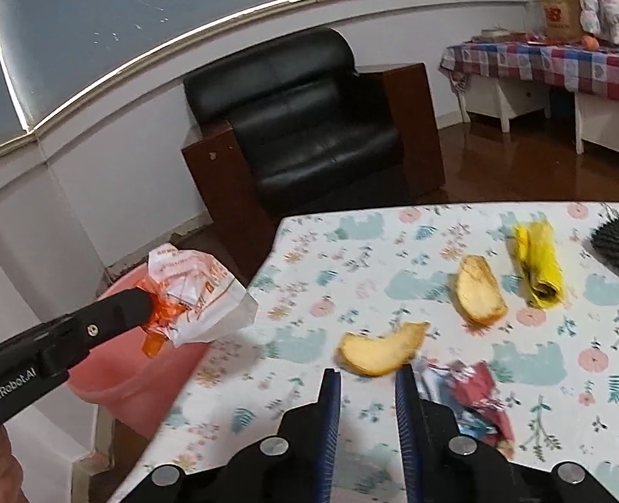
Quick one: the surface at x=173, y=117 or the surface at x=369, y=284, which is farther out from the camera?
surface at x=173, y=117

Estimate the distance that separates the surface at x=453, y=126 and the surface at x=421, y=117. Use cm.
104

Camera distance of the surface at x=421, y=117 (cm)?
124

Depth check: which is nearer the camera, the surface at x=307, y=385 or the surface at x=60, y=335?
surface at x=60, y=335

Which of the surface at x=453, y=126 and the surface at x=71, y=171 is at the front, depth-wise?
surface at x=71, y=171

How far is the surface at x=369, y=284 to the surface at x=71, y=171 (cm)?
193

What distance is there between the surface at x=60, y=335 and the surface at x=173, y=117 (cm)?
183

